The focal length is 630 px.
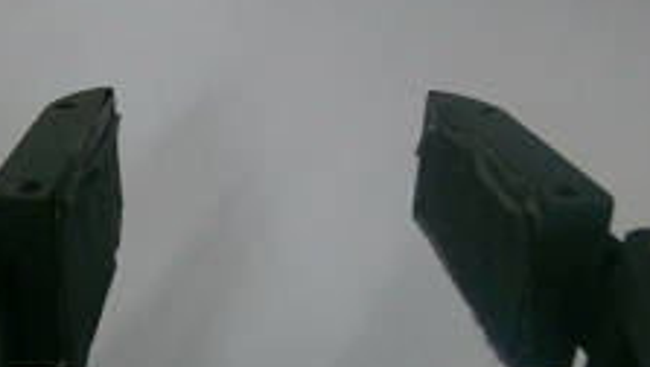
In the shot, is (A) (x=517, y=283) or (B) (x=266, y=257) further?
(B) (x=266, y=257)

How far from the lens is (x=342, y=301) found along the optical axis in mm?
172

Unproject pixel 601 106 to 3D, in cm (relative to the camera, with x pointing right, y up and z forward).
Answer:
(9.1, 2.6, 22.6)

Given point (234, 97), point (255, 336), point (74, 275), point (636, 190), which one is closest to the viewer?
point (74, 275)

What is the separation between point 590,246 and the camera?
8.3 centimetres

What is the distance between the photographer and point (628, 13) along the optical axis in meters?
0.247

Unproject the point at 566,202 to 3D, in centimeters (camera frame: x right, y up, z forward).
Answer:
(2.8, -0.2, 8.1)

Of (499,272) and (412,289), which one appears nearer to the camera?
(499,272)

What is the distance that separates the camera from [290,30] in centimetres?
19.6

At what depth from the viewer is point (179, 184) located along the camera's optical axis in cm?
16.7

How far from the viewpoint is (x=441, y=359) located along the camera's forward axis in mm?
176

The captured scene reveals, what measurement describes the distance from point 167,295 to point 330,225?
1.93 inches

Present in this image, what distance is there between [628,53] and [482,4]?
56 millimetres

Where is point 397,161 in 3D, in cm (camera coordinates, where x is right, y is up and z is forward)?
(2.1, 0.7, 19.3)

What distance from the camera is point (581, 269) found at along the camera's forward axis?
0.275ft

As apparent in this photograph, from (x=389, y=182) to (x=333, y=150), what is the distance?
1.9cm

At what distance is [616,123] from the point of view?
0.739ft

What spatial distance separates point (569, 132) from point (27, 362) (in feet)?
0.611

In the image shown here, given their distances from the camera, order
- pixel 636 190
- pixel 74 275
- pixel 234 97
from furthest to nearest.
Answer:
1. pixel 636 190
2. pixel 234 97
3. pixel 74 275

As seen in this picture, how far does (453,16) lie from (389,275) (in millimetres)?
95

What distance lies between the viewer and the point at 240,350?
0.158 m

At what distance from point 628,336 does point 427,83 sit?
140 mm

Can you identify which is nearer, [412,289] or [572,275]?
[572,275]
